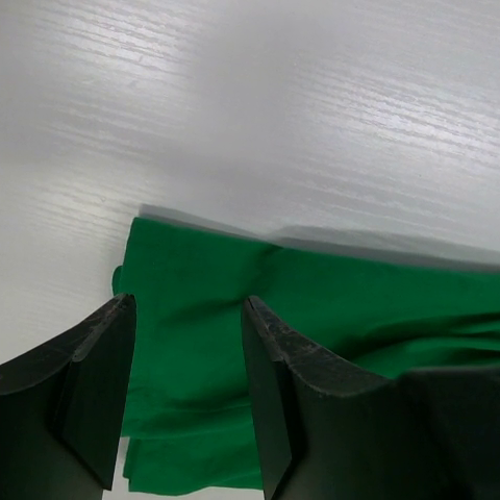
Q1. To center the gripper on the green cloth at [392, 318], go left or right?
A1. I'd say right.

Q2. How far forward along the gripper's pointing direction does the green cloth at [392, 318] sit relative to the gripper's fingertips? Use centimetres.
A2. 3.0 cm or so.

